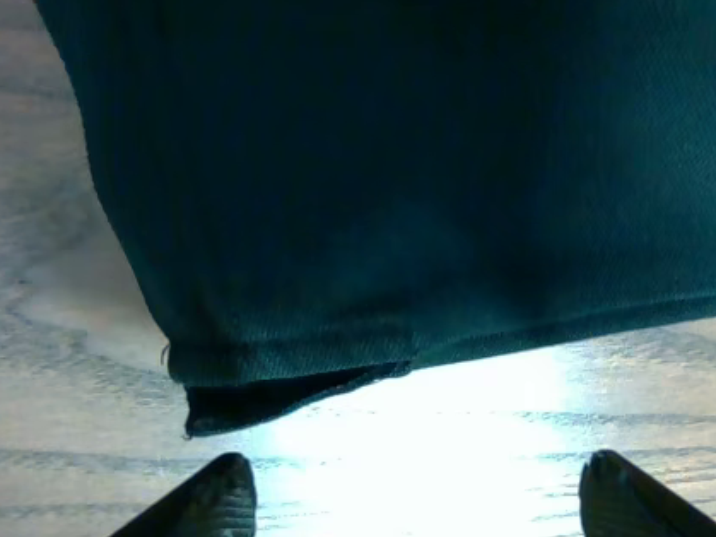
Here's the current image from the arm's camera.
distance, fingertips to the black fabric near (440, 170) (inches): 2.2
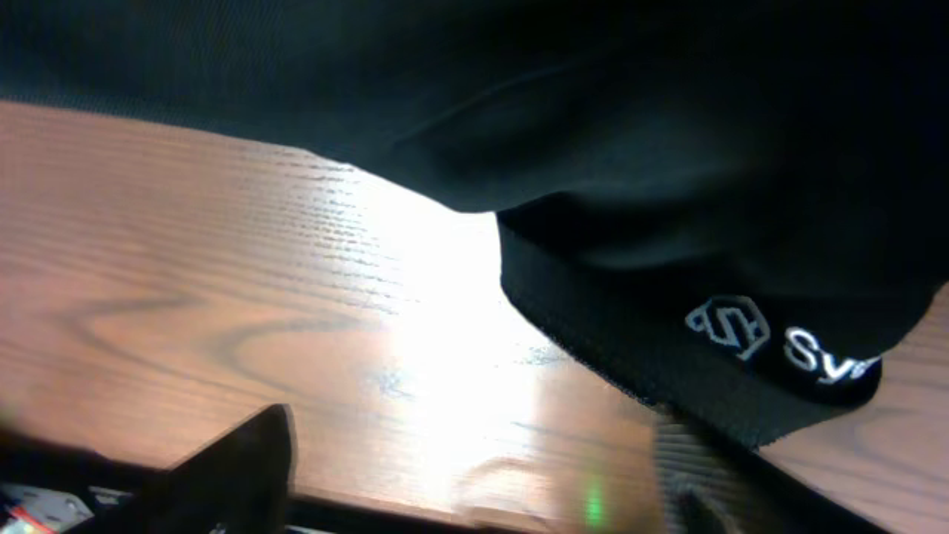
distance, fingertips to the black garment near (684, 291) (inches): 2.5
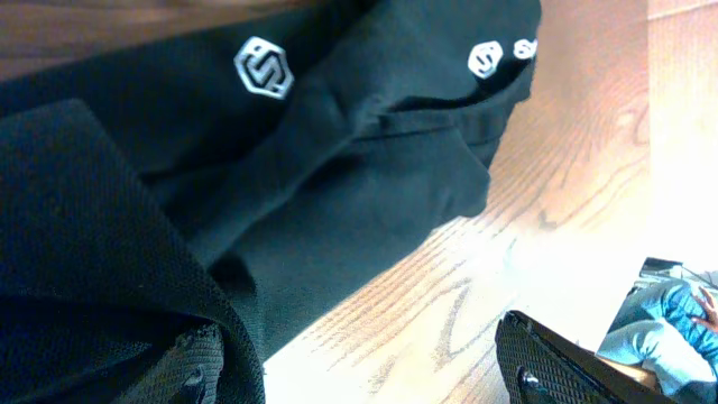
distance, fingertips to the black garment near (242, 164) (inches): 2.6
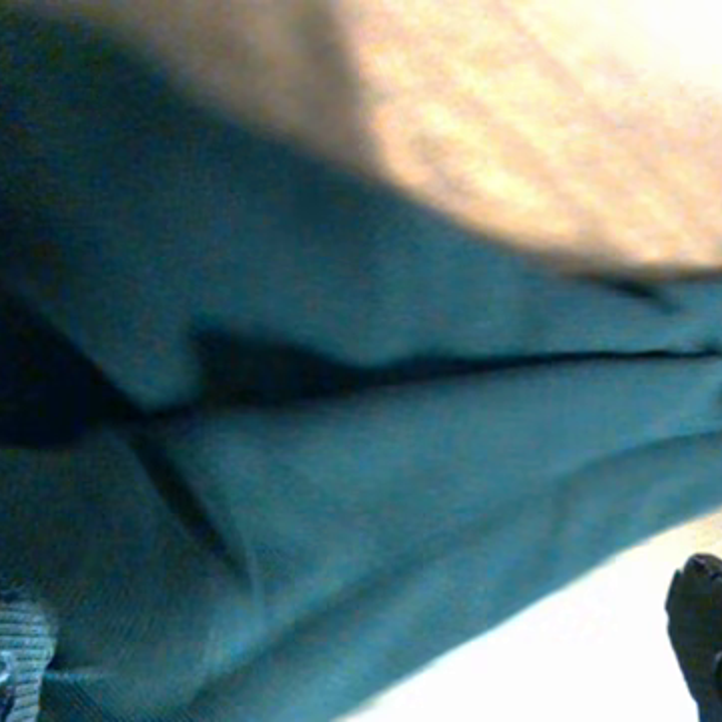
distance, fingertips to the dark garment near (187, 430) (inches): 1.8
